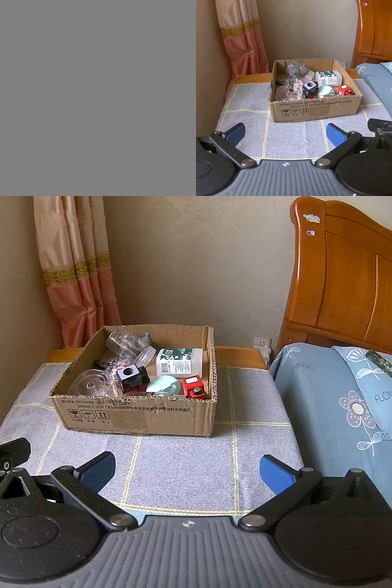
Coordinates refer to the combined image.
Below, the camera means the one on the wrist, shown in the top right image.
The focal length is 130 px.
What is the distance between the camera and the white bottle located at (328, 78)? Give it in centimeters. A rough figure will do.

41cm

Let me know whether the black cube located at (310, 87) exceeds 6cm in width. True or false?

false

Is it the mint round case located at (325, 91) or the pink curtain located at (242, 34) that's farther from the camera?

the pink curtain

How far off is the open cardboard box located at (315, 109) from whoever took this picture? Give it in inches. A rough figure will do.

13in

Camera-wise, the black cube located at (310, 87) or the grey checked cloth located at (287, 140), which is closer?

the grey checked cloth

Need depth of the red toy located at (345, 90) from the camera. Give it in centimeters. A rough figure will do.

35cm

